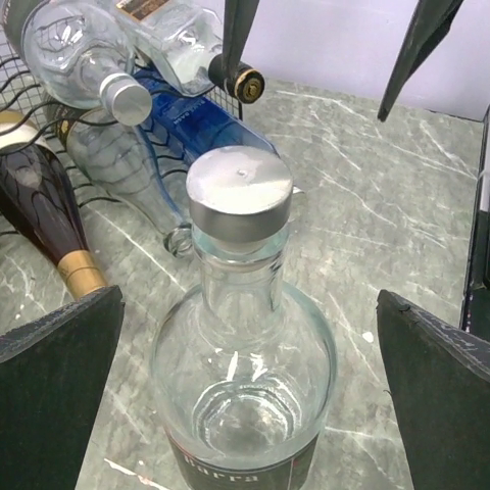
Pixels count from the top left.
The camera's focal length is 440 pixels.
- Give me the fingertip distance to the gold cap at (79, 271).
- 23.5 centimeters
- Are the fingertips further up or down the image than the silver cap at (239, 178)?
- down
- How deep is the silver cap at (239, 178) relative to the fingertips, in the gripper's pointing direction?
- 2.2 centimeters
